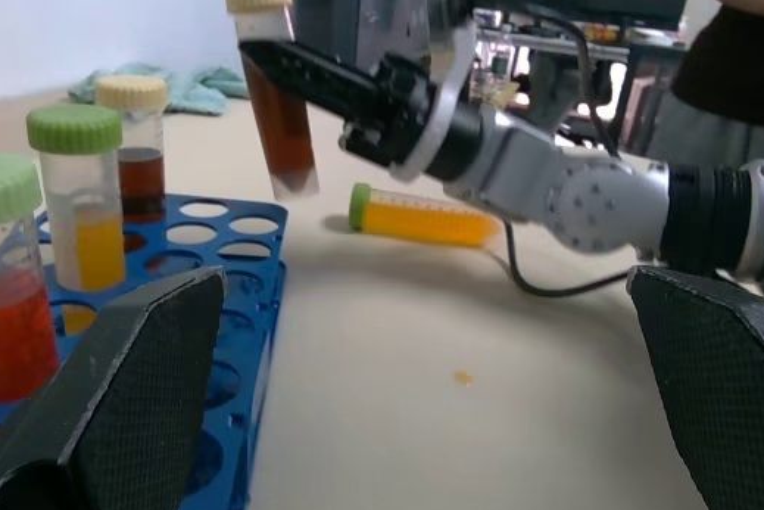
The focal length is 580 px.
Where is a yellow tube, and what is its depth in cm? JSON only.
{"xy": [426, 220], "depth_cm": 41.8}
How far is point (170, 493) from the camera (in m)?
0.076
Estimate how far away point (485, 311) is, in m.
0.338
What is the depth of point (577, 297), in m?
0.364
